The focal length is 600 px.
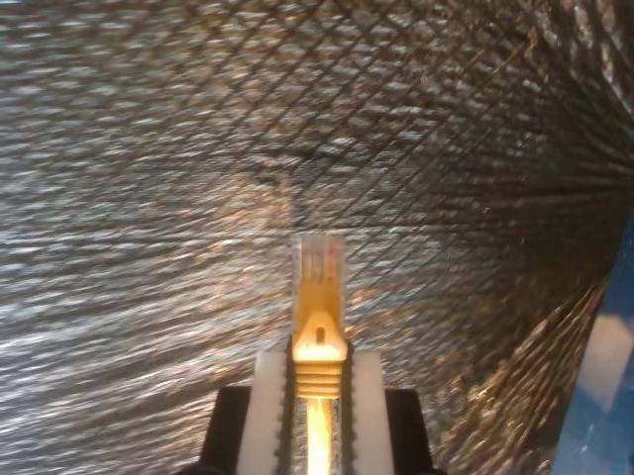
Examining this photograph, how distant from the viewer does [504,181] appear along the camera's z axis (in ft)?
0.796

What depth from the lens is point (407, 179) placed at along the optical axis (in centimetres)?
23.6

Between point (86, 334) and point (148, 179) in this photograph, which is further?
point (86, 334)

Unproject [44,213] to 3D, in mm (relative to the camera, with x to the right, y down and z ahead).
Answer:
(-104, -8, 225)

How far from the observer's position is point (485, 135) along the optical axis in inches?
9.14

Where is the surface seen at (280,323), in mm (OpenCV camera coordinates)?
(-19, 38, 259)

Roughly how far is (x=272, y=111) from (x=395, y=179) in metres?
0.055

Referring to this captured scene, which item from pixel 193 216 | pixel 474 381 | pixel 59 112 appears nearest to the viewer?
pixel 59 112

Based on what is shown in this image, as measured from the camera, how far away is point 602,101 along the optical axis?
9.15 inches

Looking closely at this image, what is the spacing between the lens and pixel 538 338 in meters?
0.279

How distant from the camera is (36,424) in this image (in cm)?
26.6

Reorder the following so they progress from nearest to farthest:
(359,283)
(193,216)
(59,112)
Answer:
1. (59,112)
2. (193,216)
3. (359,283)

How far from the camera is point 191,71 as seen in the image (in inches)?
8.15

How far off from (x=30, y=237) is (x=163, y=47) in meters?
0.089

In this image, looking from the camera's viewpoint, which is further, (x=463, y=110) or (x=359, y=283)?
(x=359, y=283)

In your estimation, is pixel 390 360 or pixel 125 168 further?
pixel 390 360

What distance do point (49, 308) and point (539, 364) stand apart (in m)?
0.217

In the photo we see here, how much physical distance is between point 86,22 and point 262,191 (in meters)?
0.082

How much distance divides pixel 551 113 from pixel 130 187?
16.1 centimetres

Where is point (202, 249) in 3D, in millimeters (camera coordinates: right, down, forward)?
(-48, 6, 239)

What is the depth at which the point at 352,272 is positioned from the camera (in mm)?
252

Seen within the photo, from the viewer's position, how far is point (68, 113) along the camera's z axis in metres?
0.209
